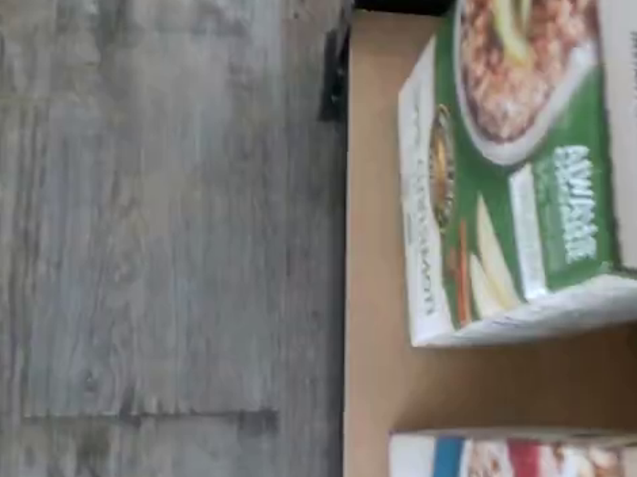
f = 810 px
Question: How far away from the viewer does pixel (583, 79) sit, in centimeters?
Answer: 19.8 cm

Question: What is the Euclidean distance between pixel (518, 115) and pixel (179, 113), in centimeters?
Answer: 28.7 cm

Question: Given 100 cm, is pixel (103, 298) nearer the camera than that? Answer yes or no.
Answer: yes

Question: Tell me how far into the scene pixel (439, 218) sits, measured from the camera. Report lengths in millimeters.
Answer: 314 mm

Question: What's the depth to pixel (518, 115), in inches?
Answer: 9.2 in

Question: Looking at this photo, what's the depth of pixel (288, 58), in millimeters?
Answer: 496 mm

